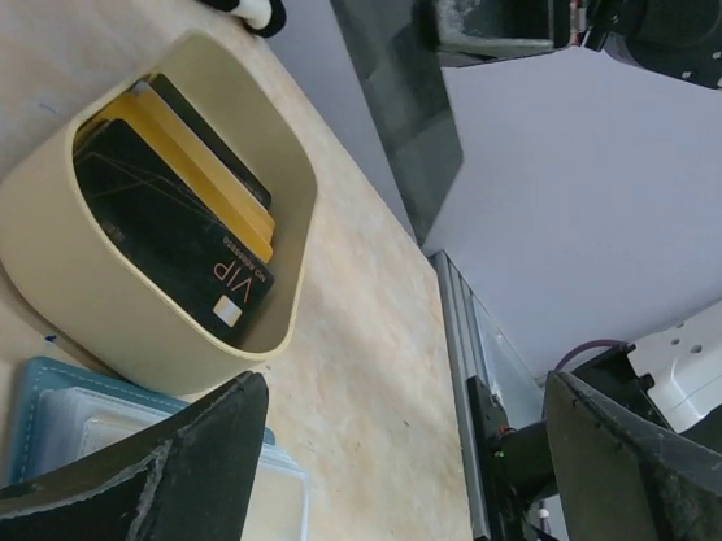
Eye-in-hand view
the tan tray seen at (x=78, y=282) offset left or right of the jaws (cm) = 9.4 to the left
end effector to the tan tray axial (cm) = 2.8
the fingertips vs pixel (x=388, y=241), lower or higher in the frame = lower
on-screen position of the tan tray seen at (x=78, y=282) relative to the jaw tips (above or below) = above
